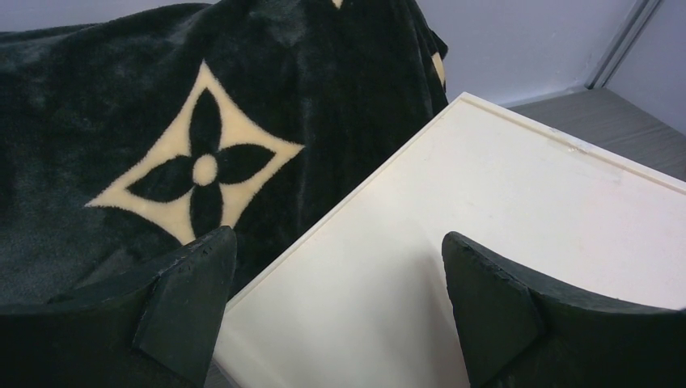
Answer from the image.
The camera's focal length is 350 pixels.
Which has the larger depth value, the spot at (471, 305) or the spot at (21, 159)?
The spot at (21, 159).

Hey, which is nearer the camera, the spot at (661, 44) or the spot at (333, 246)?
The spot at (333, 246).

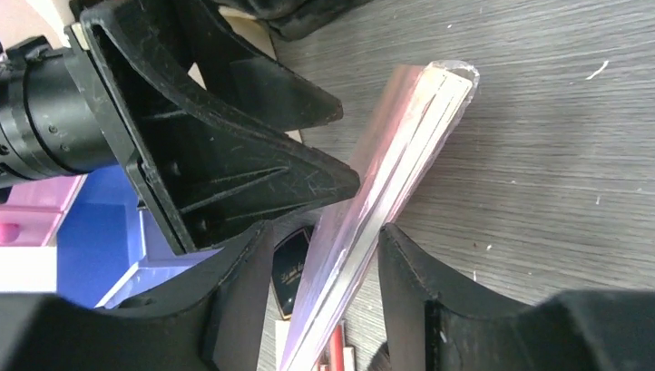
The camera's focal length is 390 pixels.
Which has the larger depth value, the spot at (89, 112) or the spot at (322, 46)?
The spot at (322, 46).

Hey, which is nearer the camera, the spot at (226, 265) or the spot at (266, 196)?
The spot at (226, 265).

